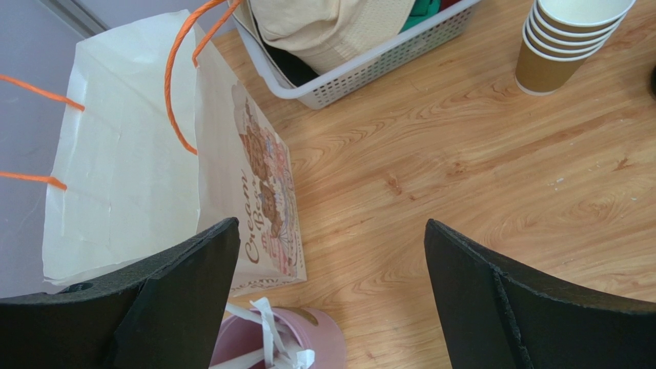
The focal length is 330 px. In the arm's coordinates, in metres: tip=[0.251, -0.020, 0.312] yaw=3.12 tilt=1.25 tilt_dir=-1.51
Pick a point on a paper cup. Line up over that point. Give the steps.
Paper cup: pixel (577, 16)
Going straight down, the gripper lands at: (388, 286)
Gap right in the image ≈ 0.216 m
Gap up in the image ≈ 0.249 m
Image right, in the arm's axes = (cos(yaw), sin(yaw)) = (cos(3.12), sin(3.12)) = (-1.000, 0.022)
Image up, in the arm's axes = (-sin(yaw), cos(yaw)) = (-0.022, -1.000)
Move = gap right * image right + gap up * image up = 0.216 * (-1.000, 0.022) + 0.249 * (-0.022, -1.000) = (-0.221, -0.244) m
Goal = tip + move = (0.251, -0.020) + (-0.221, -0.244) = (0.030, -0.264) m
Length of the move = sqrt((-0.221)^2 + (-0.244)^2) = 0.329 m
Lined up before the move (within 0.02 m)? 0.329 >= 0.02, so no
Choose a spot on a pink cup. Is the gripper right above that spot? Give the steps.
Pink cup: pixel (315, 329)
Going straight down, the gripper lands at: (388, 286)
Gap right in the image ≈ -0.069 m
Gap up in the image ≈ -0.050 m
Image right, in the arm's axes = (cos(yaw), sin(yaw)) = (cos(3.12), sin(3.12)) = (-1.000, 0.022)
Image up, in the arm's axes = (-sin(yaw), cos(yaw)) = (-0.022, -1.000)
Move = gap right * image right + gap up * image up = -0.069 * (-1.000, 0.022) + (-0.050) * (-0.022, -1.000) = (0.070, 0.048) m
Goal = tip + move = (0.251, -0.020) + (0.070, 0.048) = (0.321, 0.028) m
Length of the move = sqrt(0.070^2 + 0.048^2) = 0.085 m
Lined up (within 0.02 m)? 0.085 >= 0.02, so no
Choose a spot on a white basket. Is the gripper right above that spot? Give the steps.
White basket: pixel (415, 41)
Going straight down, the gripper lands at: (388, 286)
Gap right in the image ≈ 0.061 m
Gap up in the image ≈ 0.321 m
Image right, in the arm's axes = (cos(yaw), sin(yaw)) = (cos(3.12), sin(3.12)) = (-1.000, 0.022)
Image up, in the arm's axes = (-sin(yaw), cos(yaw)) = (-0.022, -1.000)
Move = gap right * image right + gap up * image up = 0.061 * (-1.000, 0.022) + 0.321 * (-0.022, -1.000) = (-0.068, -0.320) m
Goal = tip + move = (0.251, -0.020) + (-0.068, -0.320) = (0.183, -0.340) m
Length of the move = sqrt((-0.068)^2 + (-0.320)^2) = 0.327 m
Lined up (within 0.02 m)? 0.327 >= 0.02, so no
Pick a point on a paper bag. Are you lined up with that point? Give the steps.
Paper bag: pixel (149, 193)
Going straight down, the gripper lands at: (388, 286)
Gap right in the image ≈ -0.228 m
Gap up in the image ≈ 0.080 m
Image right, in the arm's axes = (cos(yaw), sin(yaw)) = (cos(3.12), sin(3.12)) = (-1.000, 0.022)
Image up, in the arm's axes = (-sin(yaw), cos(yaw)) = (-0.022, -1.000)
Move = gap right * image right + gap up * image up = -0.228 * (-1.000, 0.022) + 0.080 * (-0.022, -1.000) = (0.226, -0.085) m
Goal = tip + move = (0.251, -0.020) + (0.226, -0.085) = (0.477, -0.105) m
Length of the move = sqrt(0.226^2 + (-0.085)^2) = 0.241 m
Lined up (within 0.02 m)? 0.241 >= 0.02, so no
